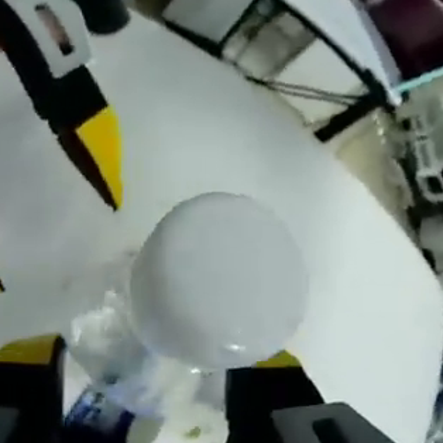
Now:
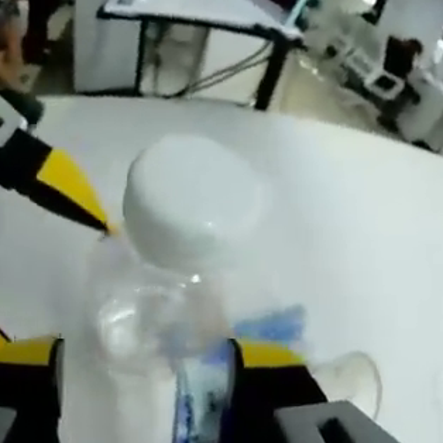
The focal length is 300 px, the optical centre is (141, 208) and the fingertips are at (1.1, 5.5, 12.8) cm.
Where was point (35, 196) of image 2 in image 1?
[65, 141]
